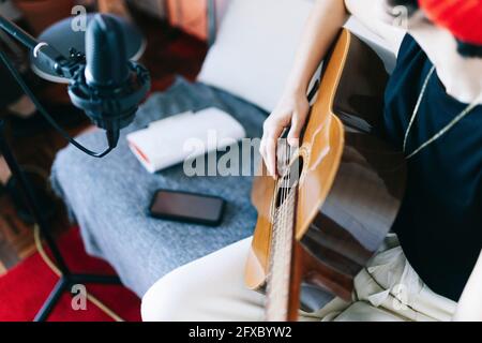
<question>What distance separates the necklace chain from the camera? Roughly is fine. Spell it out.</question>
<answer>One thousand two hundred seventy-two millimetres.</answer>
